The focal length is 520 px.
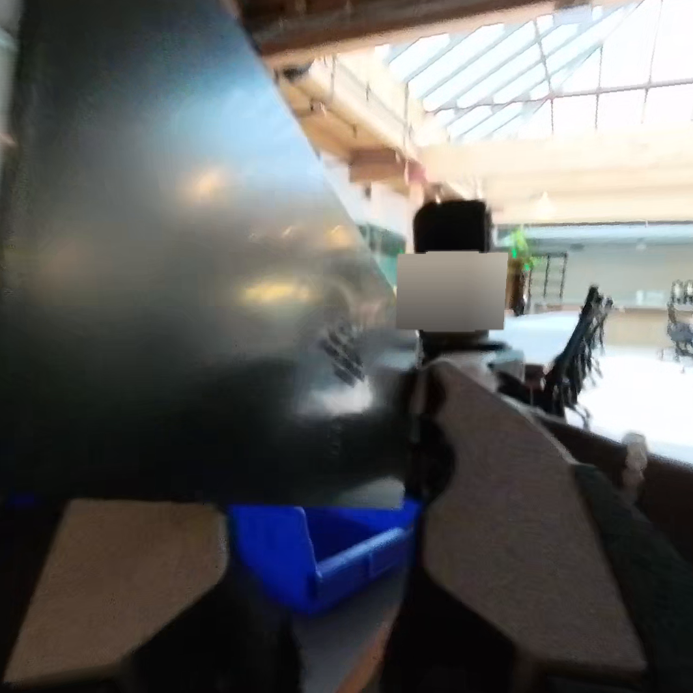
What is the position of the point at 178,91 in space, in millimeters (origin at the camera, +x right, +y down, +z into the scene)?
(-21, -31, 68)

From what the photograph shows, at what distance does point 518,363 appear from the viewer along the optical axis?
267mm

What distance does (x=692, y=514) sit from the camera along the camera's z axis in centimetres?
31.4

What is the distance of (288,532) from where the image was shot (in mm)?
398

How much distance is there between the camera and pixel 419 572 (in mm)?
70

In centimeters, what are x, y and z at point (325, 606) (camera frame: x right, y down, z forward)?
(-1.8, 21.4, 40.6)

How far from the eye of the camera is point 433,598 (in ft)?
0.22

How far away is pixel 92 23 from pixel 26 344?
3.3cm

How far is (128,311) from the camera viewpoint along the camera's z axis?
62 mm

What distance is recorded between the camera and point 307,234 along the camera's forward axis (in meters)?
0.10

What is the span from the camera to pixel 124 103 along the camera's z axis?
0.06 m

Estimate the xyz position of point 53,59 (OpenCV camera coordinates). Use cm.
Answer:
(-2.8, -2.7, 5.2)

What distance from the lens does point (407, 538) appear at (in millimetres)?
479
